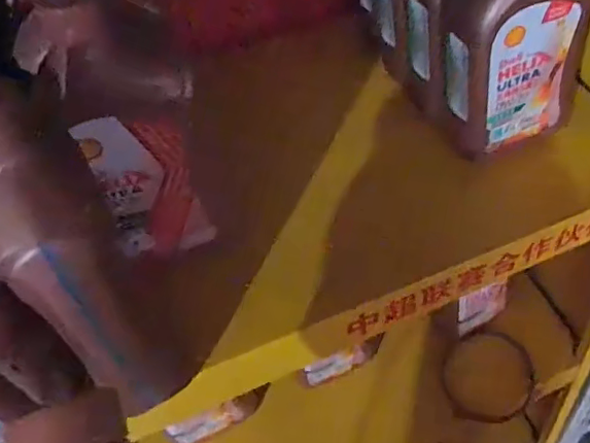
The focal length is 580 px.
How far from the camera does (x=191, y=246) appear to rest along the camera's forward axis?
1.490ft

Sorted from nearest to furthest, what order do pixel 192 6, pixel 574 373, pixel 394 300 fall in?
pixel 192 6 → pixel 394 300 → pixel 574 373

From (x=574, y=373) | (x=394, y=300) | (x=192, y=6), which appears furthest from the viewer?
(x=574, y=373)

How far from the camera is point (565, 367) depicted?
724 millimetres

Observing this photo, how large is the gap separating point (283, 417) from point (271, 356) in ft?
1.163

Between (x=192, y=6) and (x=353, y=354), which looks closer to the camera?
(x=192, y=6)

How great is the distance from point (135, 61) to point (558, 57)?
324 mm

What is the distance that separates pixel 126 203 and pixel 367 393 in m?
0.475

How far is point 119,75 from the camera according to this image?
1.279ft

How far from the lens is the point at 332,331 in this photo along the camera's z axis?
0.443m

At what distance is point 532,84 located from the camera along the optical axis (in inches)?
18.14

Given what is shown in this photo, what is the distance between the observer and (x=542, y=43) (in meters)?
0.430

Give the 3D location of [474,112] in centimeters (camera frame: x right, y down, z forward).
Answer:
(15.0, -9.0, 46.4)

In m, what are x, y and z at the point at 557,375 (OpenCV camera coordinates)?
(0.343, 0.201, 0.732)

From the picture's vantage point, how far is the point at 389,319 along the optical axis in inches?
18.08

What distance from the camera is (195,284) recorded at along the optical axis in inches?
18.07

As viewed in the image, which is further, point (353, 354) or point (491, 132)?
point (353, 354)

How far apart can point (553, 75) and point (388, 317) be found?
24.5cm

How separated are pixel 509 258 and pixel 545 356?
348 millimetres

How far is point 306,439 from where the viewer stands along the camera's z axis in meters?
0.750

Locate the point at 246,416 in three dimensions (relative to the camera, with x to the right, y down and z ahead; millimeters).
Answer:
(-55, 239, 752)

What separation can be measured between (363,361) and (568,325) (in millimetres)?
271

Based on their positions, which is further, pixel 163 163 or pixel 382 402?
pixel 382 402
